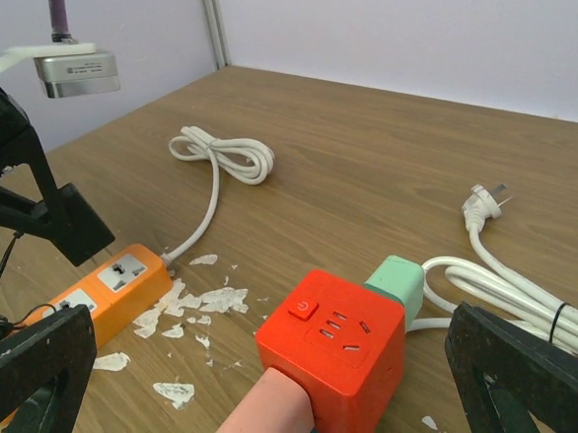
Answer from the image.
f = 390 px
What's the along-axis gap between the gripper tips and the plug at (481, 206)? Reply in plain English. Around 23.8 cm forward.
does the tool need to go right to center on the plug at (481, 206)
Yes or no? Yes.
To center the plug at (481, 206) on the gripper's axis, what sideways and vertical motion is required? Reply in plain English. It's 19.2 cm right and 8.9 cm down.
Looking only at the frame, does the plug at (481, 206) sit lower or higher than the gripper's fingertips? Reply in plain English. The plug at (481, 206) is higher in the frame.
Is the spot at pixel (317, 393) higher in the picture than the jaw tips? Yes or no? No.
